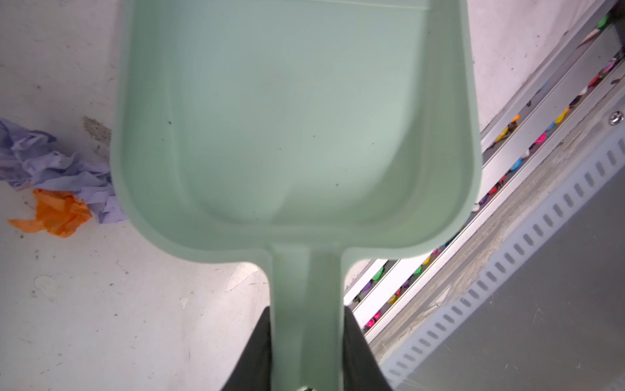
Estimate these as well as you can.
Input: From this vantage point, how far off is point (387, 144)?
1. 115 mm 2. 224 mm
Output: 1
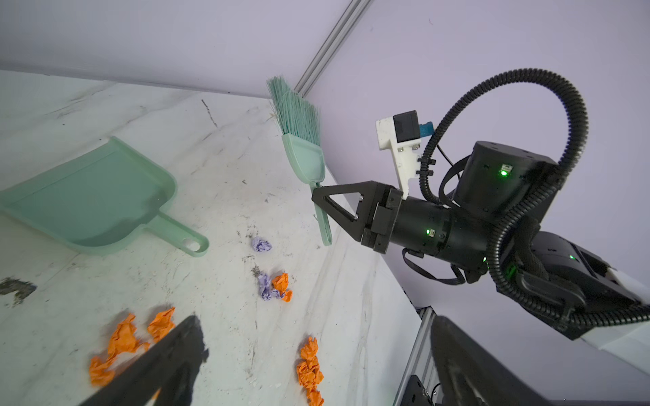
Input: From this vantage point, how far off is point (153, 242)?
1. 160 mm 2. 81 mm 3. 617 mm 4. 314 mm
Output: 4
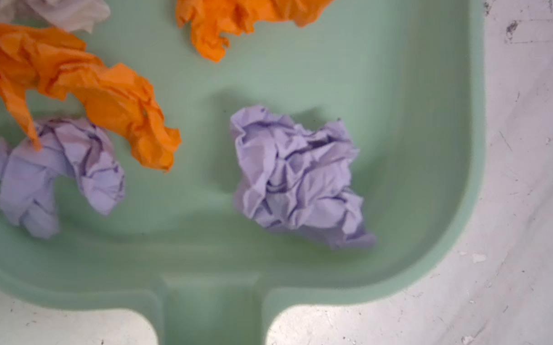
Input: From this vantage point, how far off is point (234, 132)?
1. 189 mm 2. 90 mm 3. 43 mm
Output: 2
